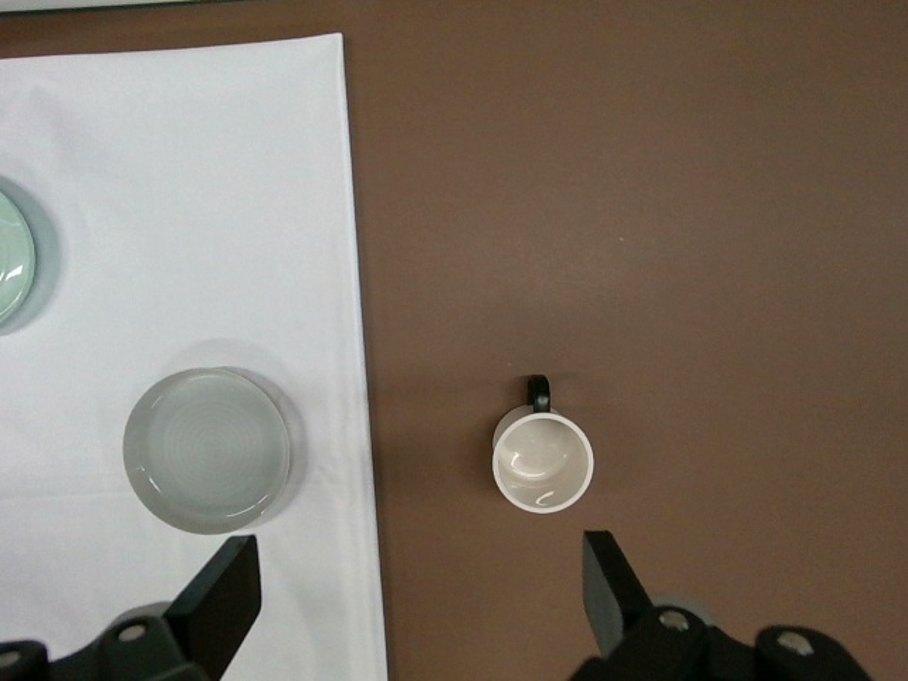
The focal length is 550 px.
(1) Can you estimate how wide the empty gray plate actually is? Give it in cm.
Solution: 18.4
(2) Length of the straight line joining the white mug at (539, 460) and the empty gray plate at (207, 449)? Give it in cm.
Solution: 36.4
